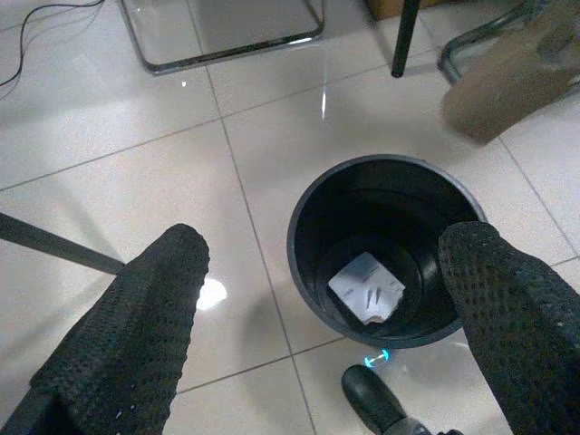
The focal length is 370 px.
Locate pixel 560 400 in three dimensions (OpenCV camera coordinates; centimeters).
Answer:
(4.5, 3.1, 6.3)

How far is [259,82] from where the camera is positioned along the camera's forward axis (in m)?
0.882

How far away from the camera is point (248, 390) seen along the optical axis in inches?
24.88

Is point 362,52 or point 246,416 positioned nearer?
point 246,416

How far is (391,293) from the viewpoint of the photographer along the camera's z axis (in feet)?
2.116

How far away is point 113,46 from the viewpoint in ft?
3.136

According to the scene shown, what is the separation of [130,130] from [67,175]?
6.66 inches

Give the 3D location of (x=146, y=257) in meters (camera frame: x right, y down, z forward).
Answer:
(-0.032, 0.009, 0.080)

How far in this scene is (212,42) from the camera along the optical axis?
3.073ft

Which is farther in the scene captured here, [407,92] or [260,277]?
[407,92]

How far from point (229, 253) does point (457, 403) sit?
0.473m

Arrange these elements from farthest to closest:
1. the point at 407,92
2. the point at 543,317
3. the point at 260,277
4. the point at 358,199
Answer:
the point at 407,92 → the point at 260,277 → the point at 358,199 → the point at 543,317

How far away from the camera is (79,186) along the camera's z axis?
0.813 meters

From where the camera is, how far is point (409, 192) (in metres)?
0.549

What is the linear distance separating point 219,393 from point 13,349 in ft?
1.326

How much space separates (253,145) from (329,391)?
0.517 metres

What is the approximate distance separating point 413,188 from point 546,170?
1.313ft

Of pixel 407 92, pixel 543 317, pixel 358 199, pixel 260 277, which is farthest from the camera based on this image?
pixel 407 92

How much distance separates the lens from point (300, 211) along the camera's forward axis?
464 mm

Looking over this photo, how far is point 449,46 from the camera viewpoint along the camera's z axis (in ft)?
2.821

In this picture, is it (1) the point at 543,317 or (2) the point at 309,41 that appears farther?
(2) the point at 309,41

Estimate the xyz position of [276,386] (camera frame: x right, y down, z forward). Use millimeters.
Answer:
(-29, 292, 631)

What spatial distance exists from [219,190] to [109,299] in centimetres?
73.0
